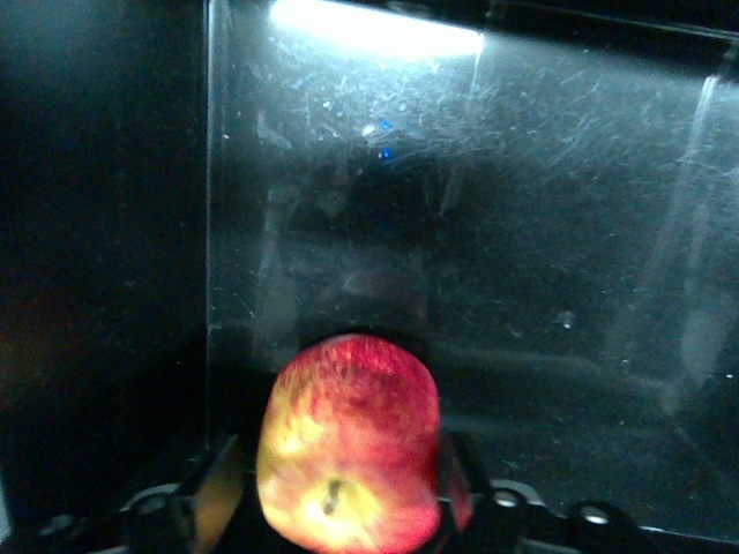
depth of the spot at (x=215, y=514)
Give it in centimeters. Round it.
13 cm.

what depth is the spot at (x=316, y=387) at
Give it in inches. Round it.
6 in.

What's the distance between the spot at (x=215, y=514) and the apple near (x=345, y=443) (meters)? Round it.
0.04 m.

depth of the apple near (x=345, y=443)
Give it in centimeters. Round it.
13 cm.

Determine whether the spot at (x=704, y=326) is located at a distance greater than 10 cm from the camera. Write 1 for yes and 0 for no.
1

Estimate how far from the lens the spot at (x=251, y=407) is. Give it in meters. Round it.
0.21 m.

